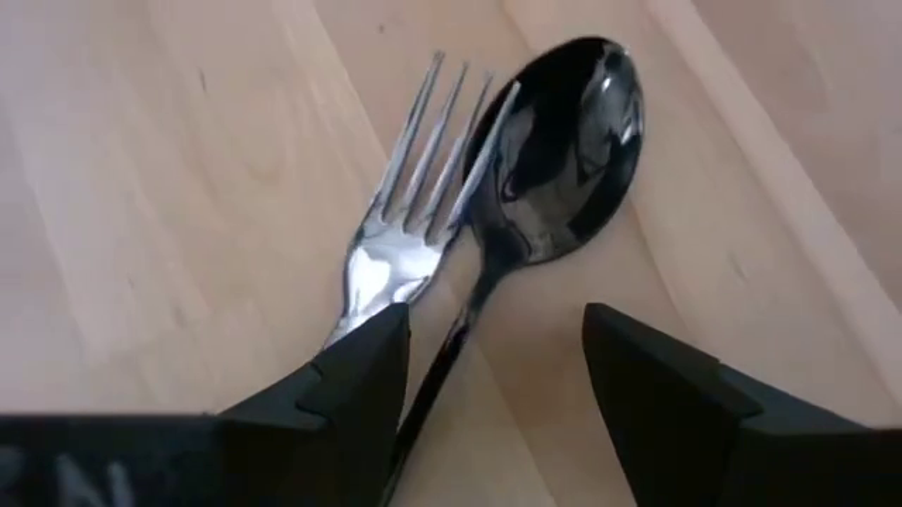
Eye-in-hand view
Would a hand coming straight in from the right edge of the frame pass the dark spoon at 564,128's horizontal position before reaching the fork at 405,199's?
Yes
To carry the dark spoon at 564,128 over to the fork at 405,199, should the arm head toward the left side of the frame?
Yes
